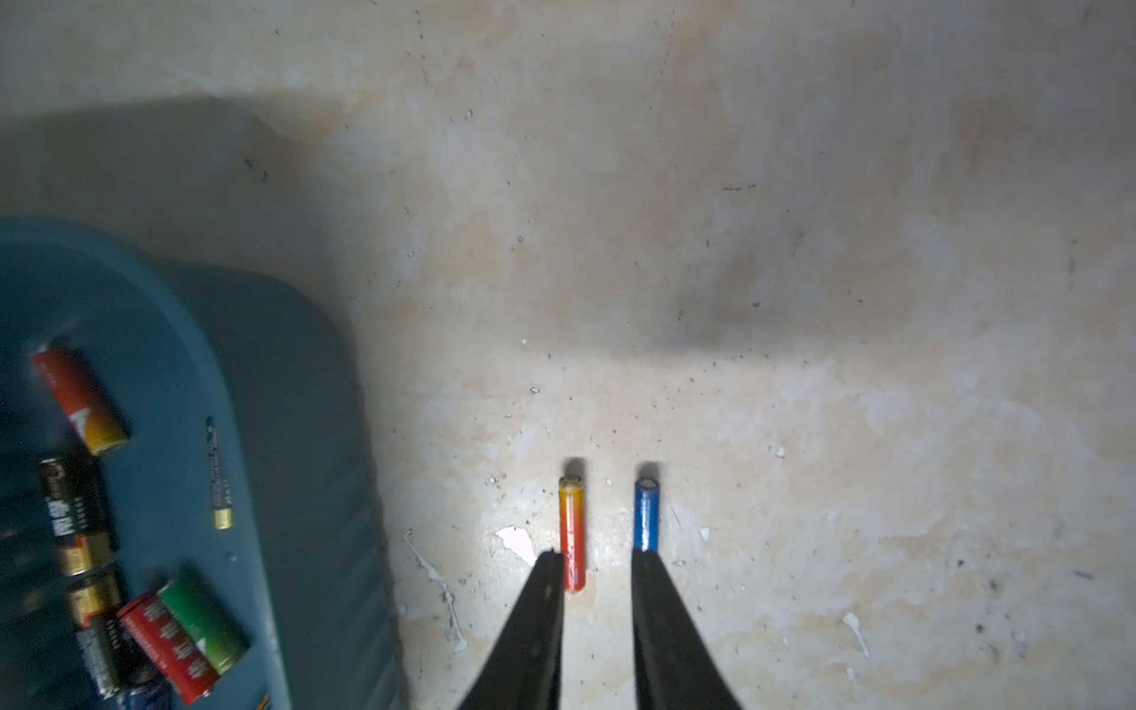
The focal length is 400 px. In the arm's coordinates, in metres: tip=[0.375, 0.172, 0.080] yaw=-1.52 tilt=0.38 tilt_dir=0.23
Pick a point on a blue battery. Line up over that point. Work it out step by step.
Blue battery: at (645, 486)
Spot straight below the gripper: (592, 466)
Offset right in the picture ≈ 0.021 m
Offset up in the picture ≈ -0.004 m
Picture right, in the arm's axes = (cos(yaw), sin(yaw)) = (cos(-1.52), sin(-1.52)) = (0.051, -0.999)
Picture up, in the arm's axes = (-sin(yaw), cos(yaw)) = (0.999, 0.051)
Move = offset right * picture right + offset up * picture up = 0.021 * (0.051, -0.999) + (-0.004) * (0.999, 0.051) = (-0.003, -0.021) m
Goal = tip + move = (0.375, 0.172) + (-0.003, -0.021) = (0.372, 0.151) m
Distance to move = sqrt((-0.003)^2 + (-0.021)^2) = 0.021 m
Already lined up (within 0.02 m)? 0.021 >= 0.02, so no
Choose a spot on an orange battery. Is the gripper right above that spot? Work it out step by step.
Orange battery: at (570, 484)
Spot straight below the gripper: (592, 466)
Offset right in the picture ≈ -0.008 m
Offset up in the picture ≈ -0.004 m
Picture right, in the arm's axes = (cos(yaw), sin(yaw)) = (cos(-1.52), sin(-1.52)) = (0.051, -0.999)
Picture up, in the arm's axes = (-sin(yaw), cos(yaw)) = (0.999, 0.051)
Move = offset right * picture right + offset up * picture up = -0.008 * (0.051, -0.999) + (-0.004) * (0.999, 0.051) = (-0.004, 0.008) m
Goal = tip + move = (0.375, 0.172) + (-0.004, 0.008) = (0.371, 0.180) m
Distance to move = sqrt((-0.004)^2 + 0.008^2) = 0.009 m
Lined up (within 0.02 m)? 0.009 < 0.02, so yes
